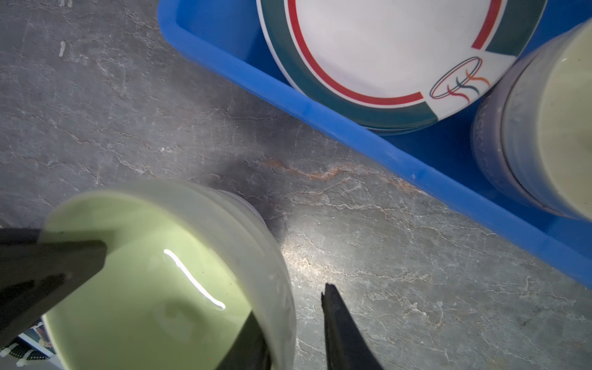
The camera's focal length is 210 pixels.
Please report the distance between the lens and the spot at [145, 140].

~241 mm.

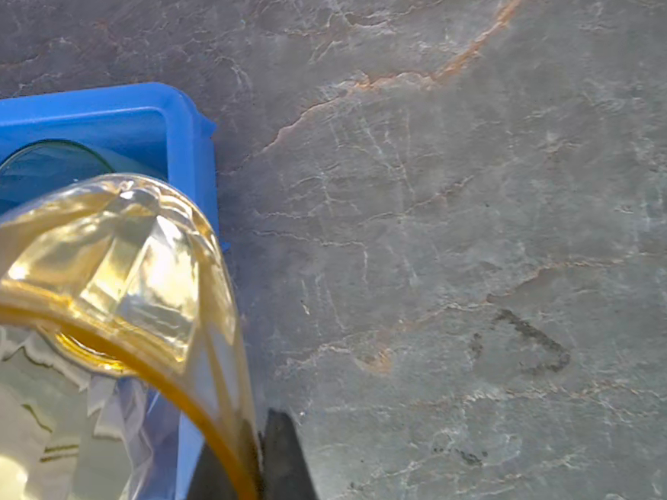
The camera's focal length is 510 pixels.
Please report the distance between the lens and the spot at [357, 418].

~319 mm.

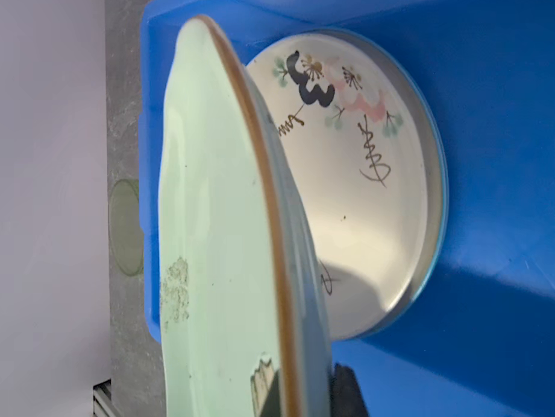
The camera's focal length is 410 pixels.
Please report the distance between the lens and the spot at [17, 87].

~632 mm.

